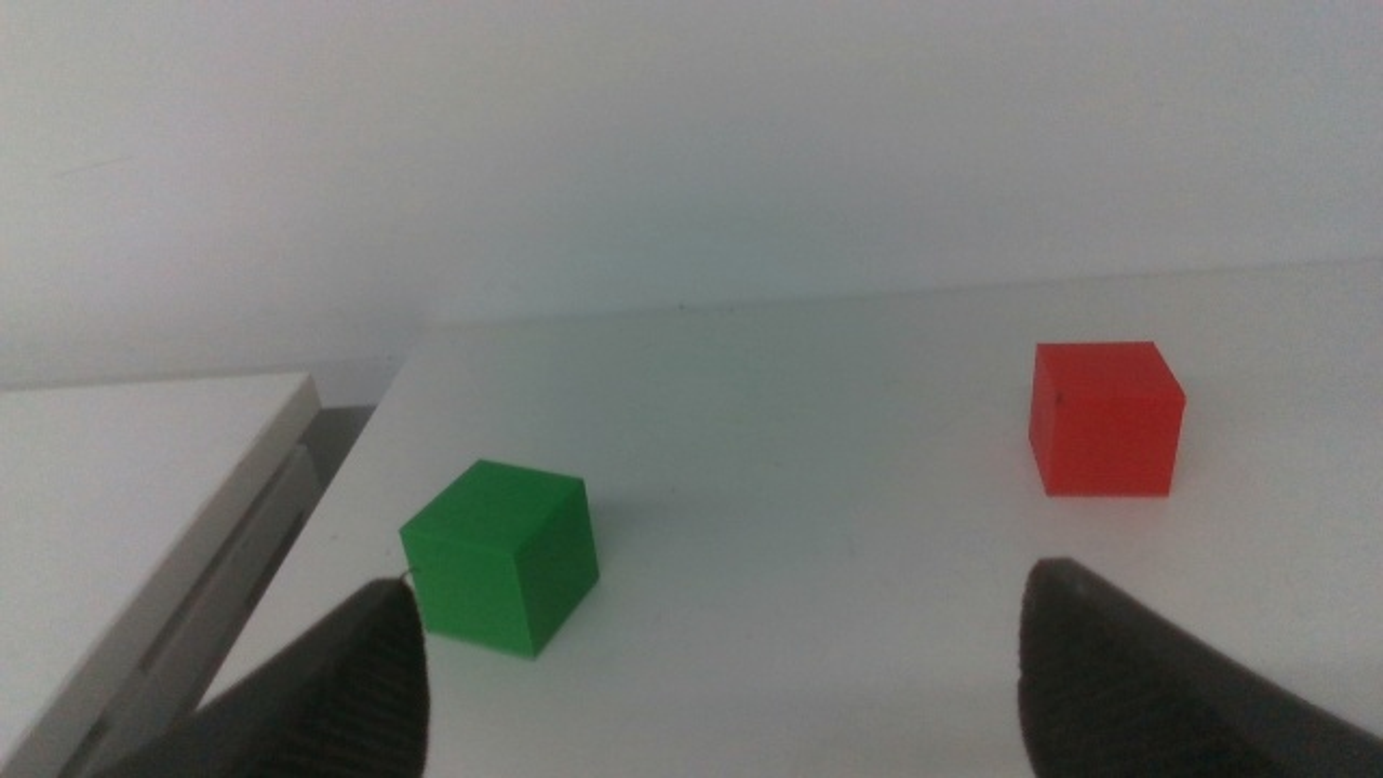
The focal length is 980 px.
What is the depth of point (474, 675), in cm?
38.0
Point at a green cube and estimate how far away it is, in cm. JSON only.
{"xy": [498, 539], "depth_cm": 36.7}
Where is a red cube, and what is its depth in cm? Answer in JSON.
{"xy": [1107, 390], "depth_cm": 42.1}
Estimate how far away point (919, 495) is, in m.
0.456
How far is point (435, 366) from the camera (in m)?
0.626
